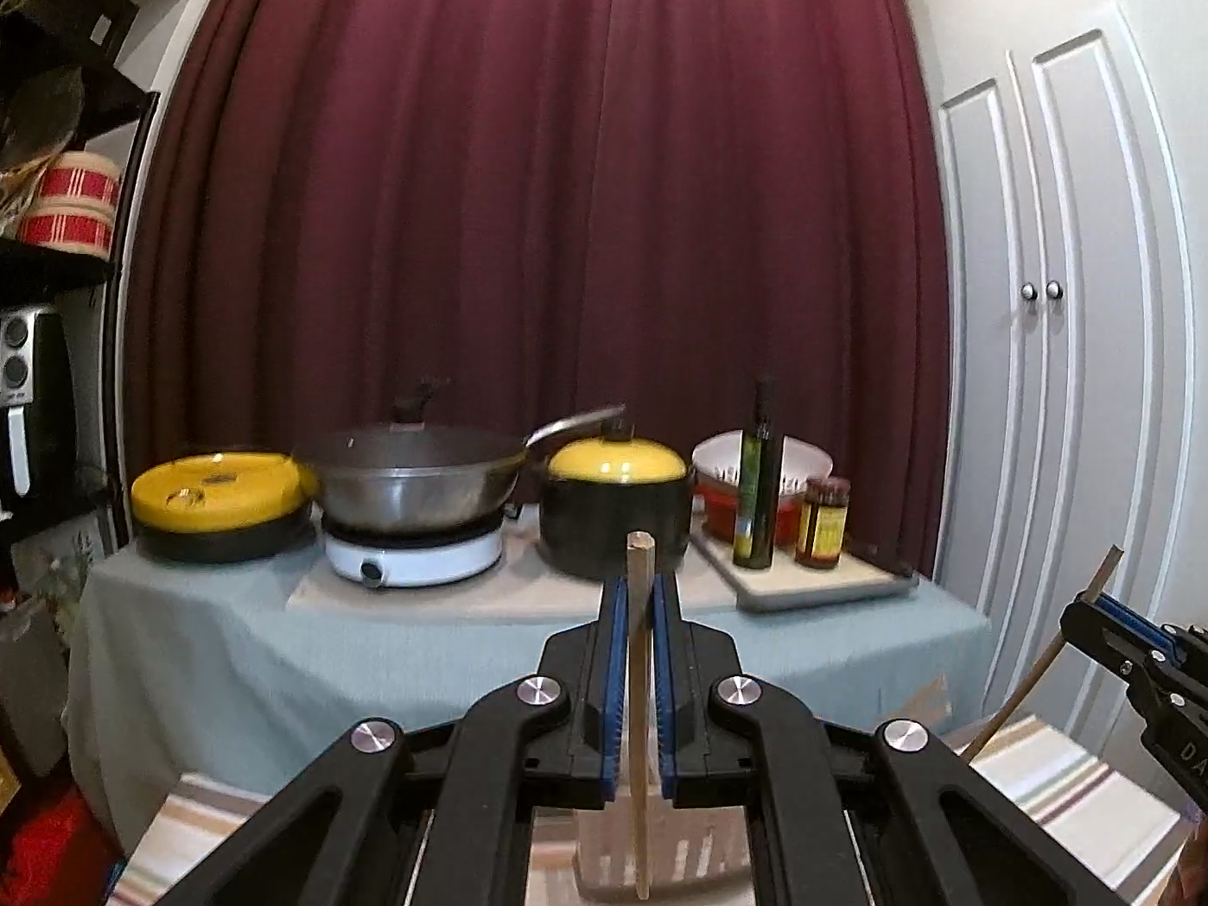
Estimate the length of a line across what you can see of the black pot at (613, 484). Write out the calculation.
Physical size ≈ 20.7 cm
Edge pixels: (541, 495), (691, 509)
Size in pixels = √((691 - 541)² + (509 - 495)²) = 151 px
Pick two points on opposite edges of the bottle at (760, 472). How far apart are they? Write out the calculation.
Physical size ≈ 26.8 cm
Edge pixels: (752, 568), (768, 377)
Size in pixels = √((768 - 752)² + (568 - 377)²) = 192 px
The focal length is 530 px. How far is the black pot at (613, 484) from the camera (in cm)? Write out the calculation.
Depth = focal length · physical size / size in pixels = 530 · 20.7 / 151 = 72.7 cm
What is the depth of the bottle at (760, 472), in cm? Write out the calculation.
Depth = focal length · physical size / size in pixels = 530 · 26.8 / 192 = 74.0 cm
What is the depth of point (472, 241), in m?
0.926
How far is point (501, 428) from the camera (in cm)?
103.0
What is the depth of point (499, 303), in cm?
98.5
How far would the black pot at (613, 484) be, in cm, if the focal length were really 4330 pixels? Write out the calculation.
Depth = focal length · physical size / size in pixels = 4330 · 20.7 / 151 = 593.6 cm
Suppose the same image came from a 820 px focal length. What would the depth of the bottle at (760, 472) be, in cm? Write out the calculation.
Depth = focal length · physical size / size in pixels = 820 · 26.8 / 192 = 114.5 cm
